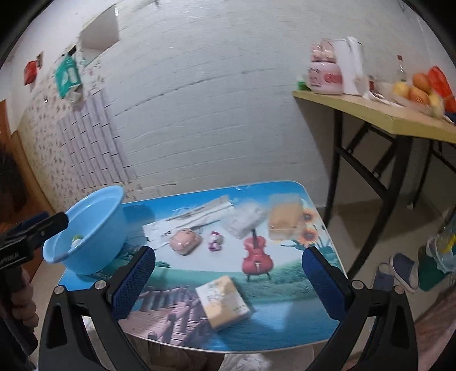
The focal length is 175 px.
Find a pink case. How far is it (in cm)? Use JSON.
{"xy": [184, 240], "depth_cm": 27.7}
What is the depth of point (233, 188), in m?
0.434
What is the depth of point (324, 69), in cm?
34.1
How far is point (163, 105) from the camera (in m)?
0.702
